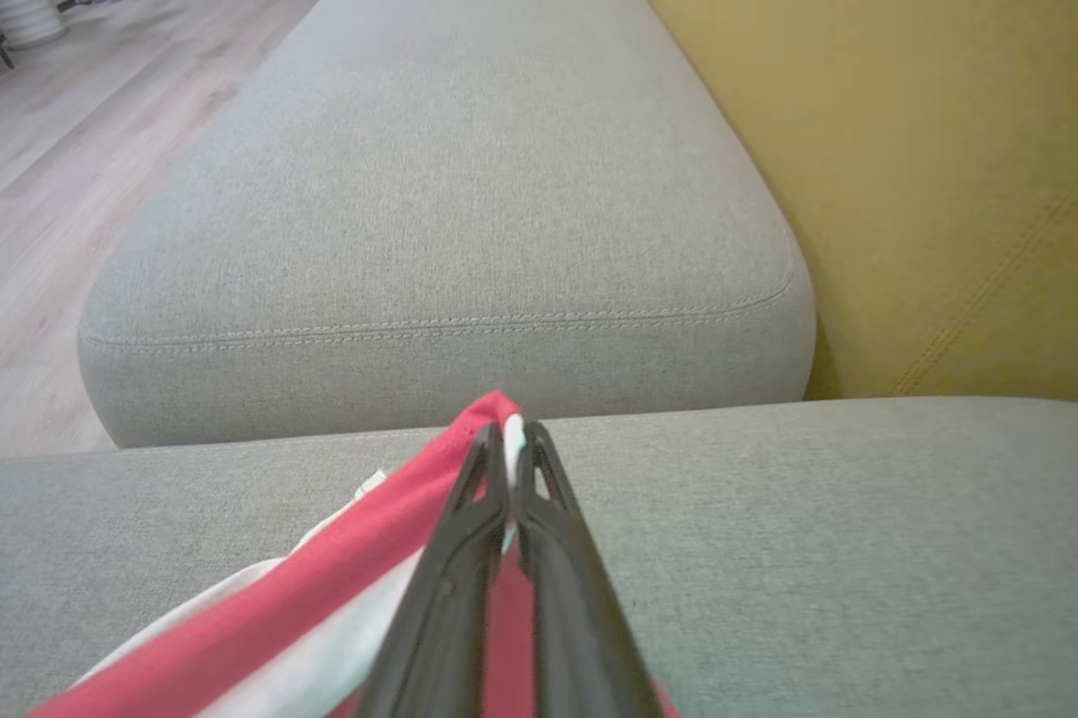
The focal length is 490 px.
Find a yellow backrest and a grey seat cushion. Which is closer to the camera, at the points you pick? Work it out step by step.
Yellow backrest: at (937, 116), depth ≈ 27.8 cm
Grey seat cushion: at (462, 217), depth ≈ 33.8 cm
Depths: 27.8 < 33.8
Closer: yellow backrest
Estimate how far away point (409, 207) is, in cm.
34.7
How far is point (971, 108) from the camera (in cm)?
25.7
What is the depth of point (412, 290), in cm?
31.7
